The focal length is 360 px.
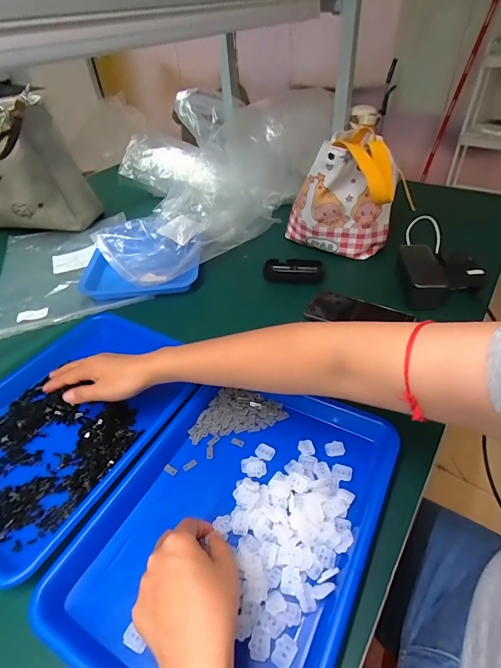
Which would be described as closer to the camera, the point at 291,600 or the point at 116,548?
the point at 291,600

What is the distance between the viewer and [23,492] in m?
0.400

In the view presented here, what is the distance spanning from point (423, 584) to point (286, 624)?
9.05 inches

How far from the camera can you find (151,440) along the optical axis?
1.435 feet

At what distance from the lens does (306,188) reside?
2.144ft

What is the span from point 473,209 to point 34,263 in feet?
3.719

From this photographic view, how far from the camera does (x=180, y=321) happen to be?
70.4 cm

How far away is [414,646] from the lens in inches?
13.83

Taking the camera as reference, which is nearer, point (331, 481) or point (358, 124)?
point (331, 481)

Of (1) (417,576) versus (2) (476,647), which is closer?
(2) (476,647)

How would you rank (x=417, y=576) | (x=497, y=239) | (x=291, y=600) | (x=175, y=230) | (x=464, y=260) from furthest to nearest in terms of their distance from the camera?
(x=497, y=239), (x=175, y=230), (x=464, y=260), (x=417, y=576), (x=291, y=600)

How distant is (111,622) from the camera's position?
1.004 feet

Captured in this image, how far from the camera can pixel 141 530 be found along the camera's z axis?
0.370m

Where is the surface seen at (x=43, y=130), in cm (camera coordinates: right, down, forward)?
(-42.1, -41.3, 75.8)

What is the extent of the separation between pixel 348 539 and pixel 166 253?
616 millimetres

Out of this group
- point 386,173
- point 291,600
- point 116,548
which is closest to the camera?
point 291,600

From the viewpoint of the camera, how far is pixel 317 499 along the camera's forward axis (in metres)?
0.356

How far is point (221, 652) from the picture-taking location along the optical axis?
233 mm

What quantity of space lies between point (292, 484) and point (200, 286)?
0.429m

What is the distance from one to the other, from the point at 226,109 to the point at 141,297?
630mm

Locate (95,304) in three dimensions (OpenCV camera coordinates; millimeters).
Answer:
(-284, -52, 669)

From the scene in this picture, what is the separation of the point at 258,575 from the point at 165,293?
0.482 meters

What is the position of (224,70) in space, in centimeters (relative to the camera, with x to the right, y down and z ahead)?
(-6.5, -66.8, 94.1)
